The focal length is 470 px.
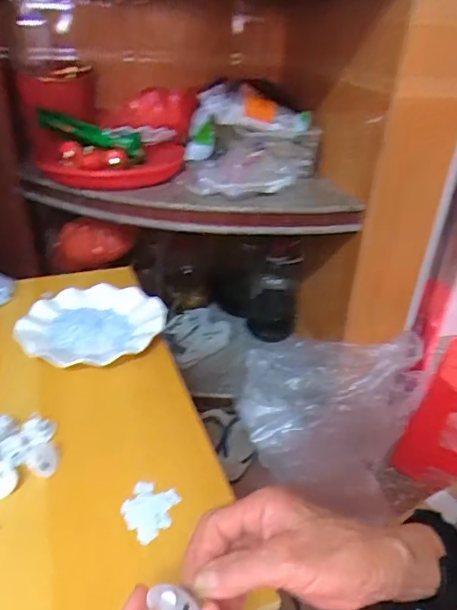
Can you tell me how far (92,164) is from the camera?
1140mm

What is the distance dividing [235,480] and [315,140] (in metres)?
0.81

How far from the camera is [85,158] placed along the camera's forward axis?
114.0 cm

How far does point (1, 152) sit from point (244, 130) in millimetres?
642

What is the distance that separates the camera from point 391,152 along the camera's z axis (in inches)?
34.27

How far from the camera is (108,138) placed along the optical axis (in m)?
1.13

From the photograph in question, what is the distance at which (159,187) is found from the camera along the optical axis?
106.0 cm

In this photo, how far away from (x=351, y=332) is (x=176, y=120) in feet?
2.50

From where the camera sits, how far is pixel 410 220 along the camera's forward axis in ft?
3.38

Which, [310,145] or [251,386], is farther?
[251,386]

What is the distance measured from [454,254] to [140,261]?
2.773 ft

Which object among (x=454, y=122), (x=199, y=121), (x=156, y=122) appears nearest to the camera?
(x=454, y=122)

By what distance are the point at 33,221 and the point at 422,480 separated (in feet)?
4.11

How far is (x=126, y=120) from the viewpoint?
4.348 feet

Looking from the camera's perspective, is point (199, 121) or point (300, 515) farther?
point (199, 121)

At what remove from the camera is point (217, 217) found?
100.9 centimetres

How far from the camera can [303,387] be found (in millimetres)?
1212

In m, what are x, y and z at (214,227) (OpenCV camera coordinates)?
(-0.030, -0.170, 1.016)

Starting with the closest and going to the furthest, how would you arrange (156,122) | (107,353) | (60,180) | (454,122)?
(107,353) → (454,122) → (60,180) → (156,122)

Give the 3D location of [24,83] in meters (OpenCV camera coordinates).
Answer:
(-0.551, -0.597, 1.261)

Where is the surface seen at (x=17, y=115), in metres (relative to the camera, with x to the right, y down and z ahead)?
(-0.626, -0.560, 1.383)

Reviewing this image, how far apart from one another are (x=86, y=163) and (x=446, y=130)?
0.81m

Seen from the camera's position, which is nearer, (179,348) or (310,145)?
(310,145)
